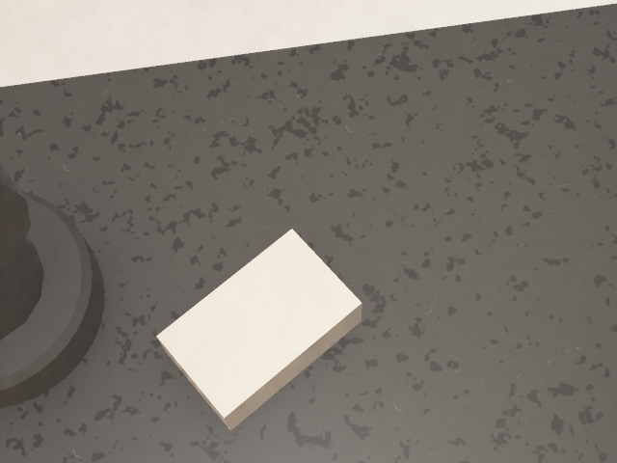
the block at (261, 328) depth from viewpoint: 45.9cm
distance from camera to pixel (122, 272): 50.4cm
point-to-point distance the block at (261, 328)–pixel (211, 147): 12.3cm
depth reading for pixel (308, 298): 46.4cm
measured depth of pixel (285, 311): 46.2cm
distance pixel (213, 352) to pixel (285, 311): 4.0cm
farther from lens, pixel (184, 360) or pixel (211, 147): pixel (211, 147)
